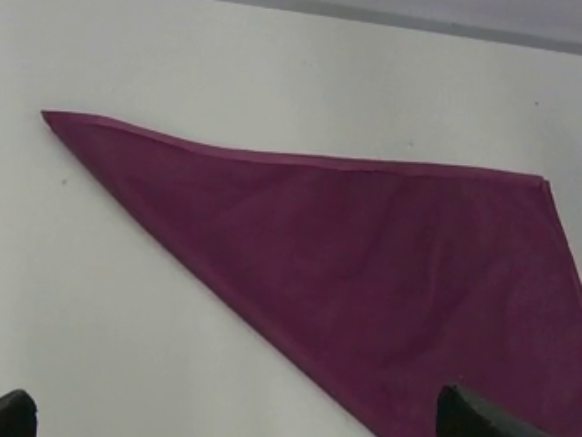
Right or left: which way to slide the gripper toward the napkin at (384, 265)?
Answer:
Right
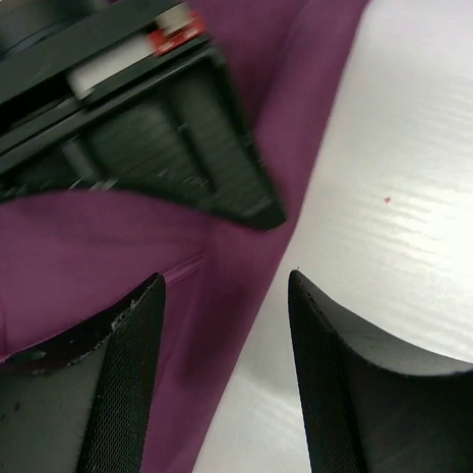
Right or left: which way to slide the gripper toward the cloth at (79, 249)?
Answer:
Left
